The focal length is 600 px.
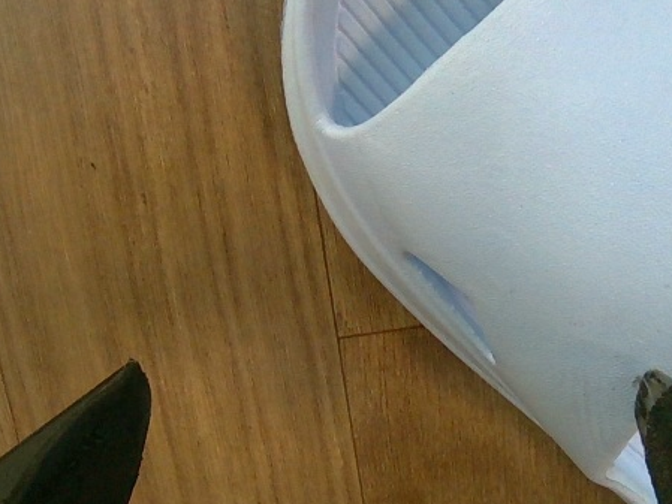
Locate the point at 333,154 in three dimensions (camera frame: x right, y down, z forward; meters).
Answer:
(-0.001, -0.024, 0.145)

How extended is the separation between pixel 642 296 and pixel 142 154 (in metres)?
0.135

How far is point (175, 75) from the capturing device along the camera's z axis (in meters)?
0.169

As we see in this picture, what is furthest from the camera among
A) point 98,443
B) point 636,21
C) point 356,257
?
point 356,257

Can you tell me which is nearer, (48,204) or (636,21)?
(636,21)

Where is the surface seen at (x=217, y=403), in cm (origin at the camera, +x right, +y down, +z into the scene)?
(-3.6, 4.6, 18.3)

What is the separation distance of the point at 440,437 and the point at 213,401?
0.070 m

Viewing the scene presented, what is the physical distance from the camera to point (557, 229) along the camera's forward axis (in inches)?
4.17

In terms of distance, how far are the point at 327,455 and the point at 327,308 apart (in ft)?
0.152

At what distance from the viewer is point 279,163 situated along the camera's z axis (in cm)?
17.0

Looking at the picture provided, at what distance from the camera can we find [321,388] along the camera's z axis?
17.9 centimetres

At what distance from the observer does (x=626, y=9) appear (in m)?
0.103

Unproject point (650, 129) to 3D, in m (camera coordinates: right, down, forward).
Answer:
(0.053, -0.021, 0.100)

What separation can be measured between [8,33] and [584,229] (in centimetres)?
16.4

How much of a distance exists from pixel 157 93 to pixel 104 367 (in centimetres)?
8.5

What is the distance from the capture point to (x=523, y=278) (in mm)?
111

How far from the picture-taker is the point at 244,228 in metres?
0.174

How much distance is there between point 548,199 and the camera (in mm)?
106

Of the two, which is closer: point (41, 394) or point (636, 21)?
point (636, 21)

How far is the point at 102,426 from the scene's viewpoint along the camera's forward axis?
0.082 m

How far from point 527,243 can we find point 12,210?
150 mm

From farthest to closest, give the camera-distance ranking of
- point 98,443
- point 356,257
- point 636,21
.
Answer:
1. point 356,257
2. point 636,21
3. point 98,443
